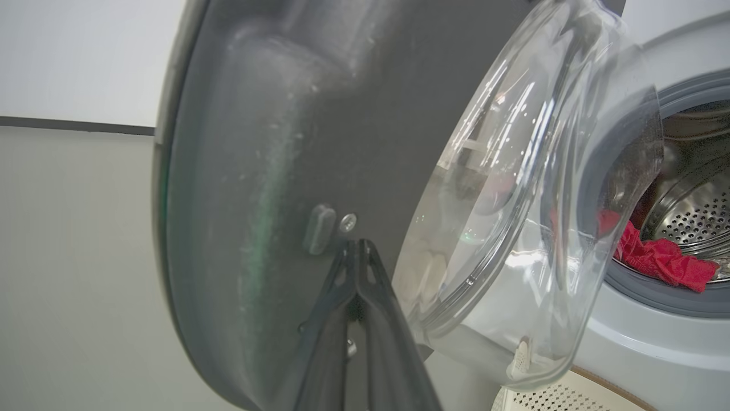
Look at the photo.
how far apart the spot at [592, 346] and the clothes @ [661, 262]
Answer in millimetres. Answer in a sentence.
They're about 175 mm apart.

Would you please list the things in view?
I can see a washing machine with an open door, a metal drum, a red cloth, a gripper and part of a perforated cream-coloured item.

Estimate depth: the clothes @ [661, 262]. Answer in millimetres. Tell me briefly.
Depth: 423 mm.

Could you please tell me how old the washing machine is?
The photo can't show its age.

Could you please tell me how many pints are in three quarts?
There are six pints in three quarts.

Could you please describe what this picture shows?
A gripper is positioned in front of the open door of a front-loading washing machine, with a red cloth lying at the drum's opening.

